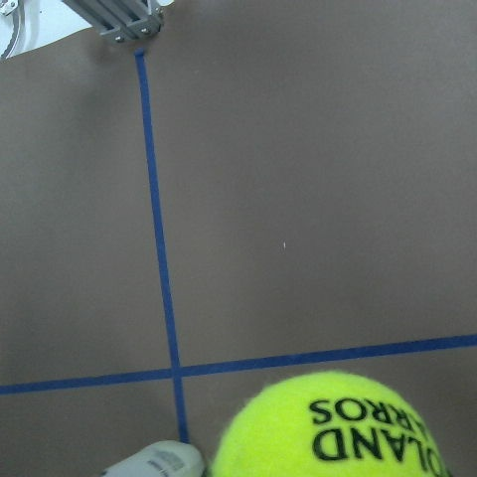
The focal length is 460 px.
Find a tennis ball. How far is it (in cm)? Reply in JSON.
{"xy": [329, 422], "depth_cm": 11.9}
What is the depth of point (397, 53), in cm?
43.7
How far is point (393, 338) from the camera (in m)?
0.410
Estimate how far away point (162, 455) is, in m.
0.402
